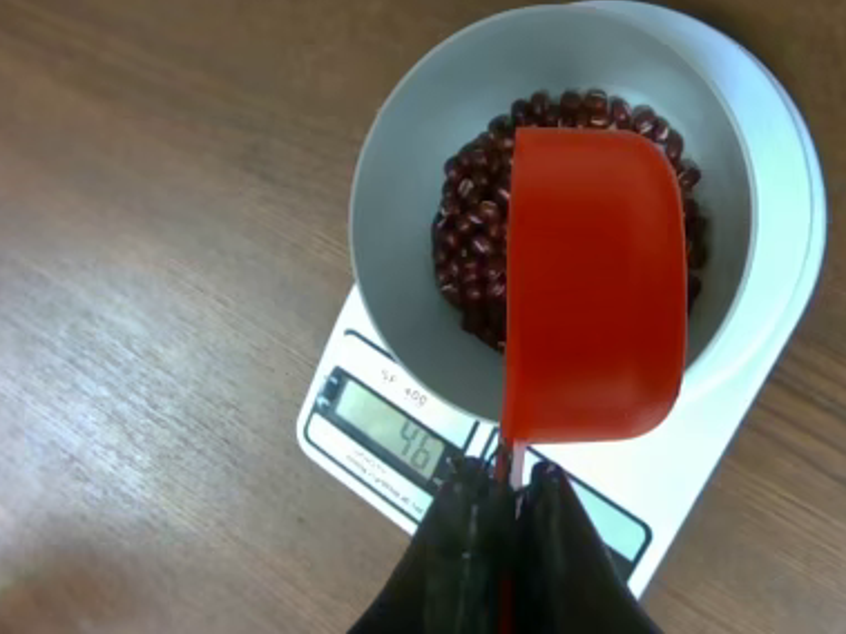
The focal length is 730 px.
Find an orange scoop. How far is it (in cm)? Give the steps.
Pixel: (597, 289)
Endpoints: (592, 440), (600, 132)
Apparent span = √((600 − 592)² + (440 − 132)²) = 308 px
Actual span ≈ 4.4 cm
Depth = focal length × actual span ÷ apparent span = 730 × 4.4 ÷ 308 = 10.4 cm
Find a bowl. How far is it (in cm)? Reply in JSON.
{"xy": [552, 50], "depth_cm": 22.6}
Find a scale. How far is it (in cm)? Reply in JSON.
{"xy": [382, 434], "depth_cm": 29.1}
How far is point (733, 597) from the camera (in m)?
0.260
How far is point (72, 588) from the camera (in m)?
0.365
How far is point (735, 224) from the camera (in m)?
0.205
